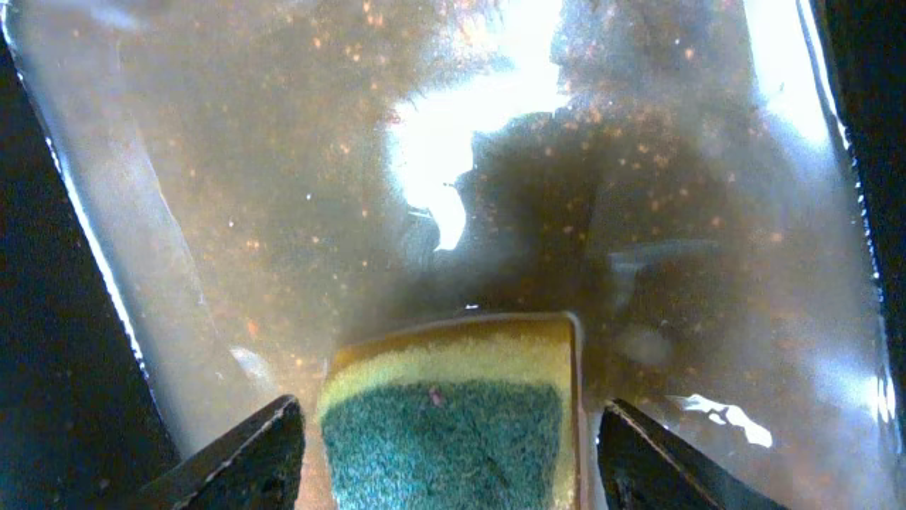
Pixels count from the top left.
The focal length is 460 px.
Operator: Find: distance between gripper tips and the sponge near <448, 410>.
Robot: I'd put it at 2 mm.
